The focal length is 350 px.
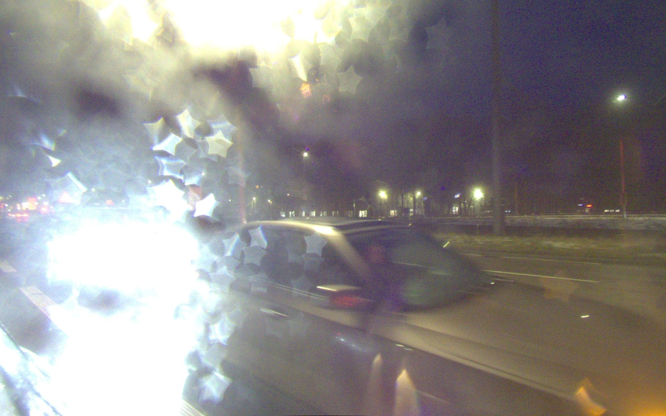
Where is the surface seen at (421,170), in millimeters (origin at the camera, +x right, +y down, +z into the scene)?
(14557, -5472, 53507)

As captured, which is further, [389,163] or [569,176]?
[389,163]

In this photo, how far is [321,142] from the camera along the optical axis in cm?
6203

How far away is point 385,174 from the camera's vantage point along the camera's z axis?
66662 millimetres

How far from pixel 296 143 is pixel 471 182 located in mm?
31801

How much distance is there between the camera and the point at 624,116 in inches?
1773

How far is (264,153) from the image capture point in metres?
70.1

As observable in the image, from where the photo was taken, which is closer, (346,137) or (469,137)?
(469,137)

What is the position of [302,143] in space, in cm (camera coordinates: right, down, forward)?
(-475, -1155, 6464)

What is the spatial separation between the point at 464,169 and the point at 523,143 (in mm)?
9856

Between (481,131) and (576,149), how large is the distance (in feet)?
41.9

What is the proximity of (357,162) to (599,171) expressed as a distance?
34.1 metres

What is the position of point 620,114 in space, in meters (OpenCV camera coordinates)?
(37.39, -11.49, 44.24)

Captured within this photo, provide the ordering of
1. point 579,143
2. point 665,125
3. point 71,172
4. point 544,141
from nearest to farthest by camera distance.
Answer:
1. point 71,172
2. point 665,125
3. point 544,141
4. point 579,143

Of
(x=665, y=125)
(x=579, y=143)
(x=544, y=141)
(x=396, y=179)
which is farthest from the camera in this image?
(x=396, y=179)

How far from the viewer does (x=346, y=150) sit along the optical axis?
61182 millimetres

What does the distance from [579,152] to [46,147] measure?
57178mm

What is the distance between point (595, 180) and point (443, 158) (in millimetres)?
18694

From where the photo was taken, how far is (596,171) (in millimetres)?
44701

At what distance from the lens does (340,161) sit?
6058cm

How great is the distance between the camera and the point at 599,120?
1740 inches

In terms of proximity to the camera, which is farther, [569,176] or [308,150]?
[308,150]

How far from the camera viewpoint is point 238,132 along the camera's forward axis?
8.21m
